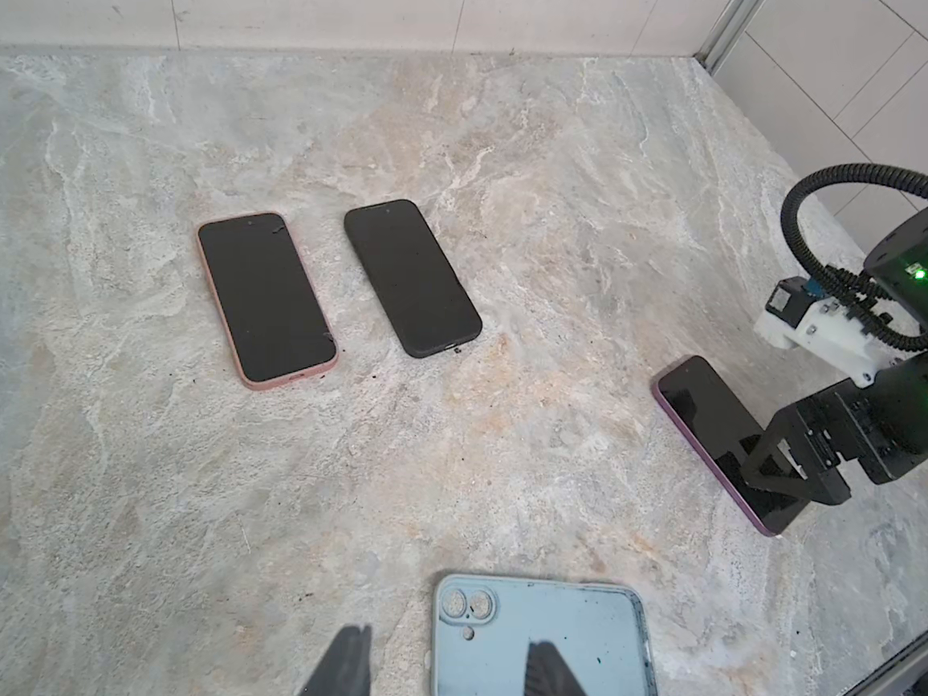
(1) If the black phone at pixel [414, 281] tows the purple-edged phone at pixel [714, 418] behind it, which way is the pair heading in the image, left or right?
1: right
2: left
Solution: 2: left
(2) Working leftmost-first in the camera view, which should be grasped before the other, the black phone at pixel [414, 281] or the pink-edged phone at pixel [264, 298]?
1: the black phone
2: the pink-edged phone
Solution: 2: the pink-edged phone
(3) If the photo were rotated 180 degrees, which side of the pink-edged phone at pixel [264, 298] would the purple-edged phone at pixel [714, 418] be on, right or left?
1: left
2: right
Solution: 1: left
